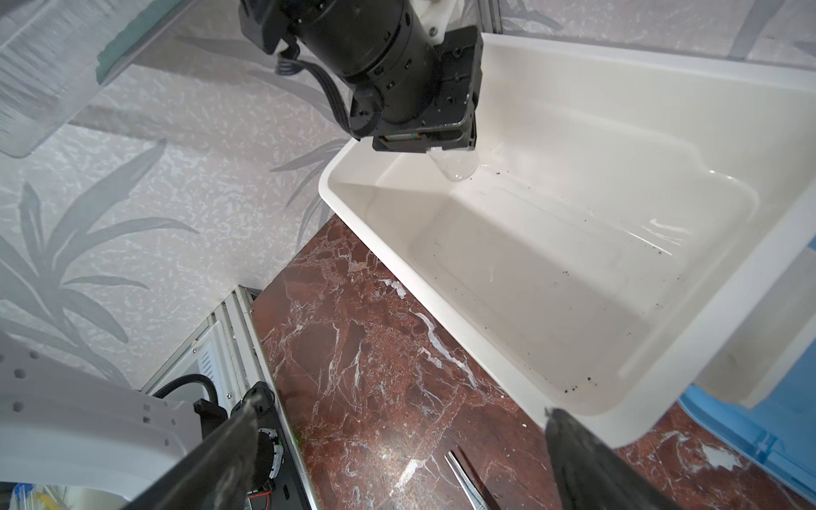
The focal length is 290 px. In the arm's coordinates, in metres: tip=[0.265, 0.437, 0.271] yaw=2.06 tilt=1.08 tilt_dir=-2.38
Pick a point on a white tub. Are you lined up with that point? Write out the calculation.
White tub: pixel (593, 262)
Where the gripper would land if lowered straight down: (508, 435)
Error right in the image ≈ 0.123 m
Error up in the image ≈ 0.154 m
Image right, in the arm's axes = (cos(yaw), sin(yaw)) = (cos(2.06), sin(2.06)) = (-0.470, 0.883)
Image up, in the arm's axes = (-sin(yaw), cos(yaw)) = (-0.883, -0.470)
Move = error right × image right + error up × image up = 0.123 × (-0.470, 0.883) + 0.154 × (-0.883, -0.470) = (-0.194, 0.036) m
New position = tip + move = (0.265, 0.437) + (-0.194, 0.036) = (0.071, 0.473) m
Length of the move = √((-0.194)² + 0.036²) = 0.197 m
Lined up (within 0.02 m)? 0.197 ≥ 0.02, so no
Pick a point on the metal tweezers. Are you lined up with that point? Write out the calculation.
Metal tweezers: pixel (468, 487)
Where the gripper would land if lowered straight down: (508, 435)
Error right in the image ≈ -0.046 m
Error up in the image ≈ -0.042 m
Image right, in the arm's axes = (cos(yaw), sin(yaw)) = (cos(2.06), sin(2.06)) = (-0.470, 0.883)
Image up, in the arm's axes = (-sin(yaw), cos(yaw)) = (-0.883, -0.470)
Move = error right × image right + error up × image up = -0.046 × (-0.470, 0.883) + (-0.042) × (-0.883, -0.470) = (0.059, -0.021) m
New position = tip + move = (0.265, 0.437) + (0.059, -0.021) = (0.324, 0.416) m
Length of the move = √(0.059² + (-0.021)²) = 0.063 m
Lined up (within 0.02 m)? 0.063 ≥ 0.02, so no
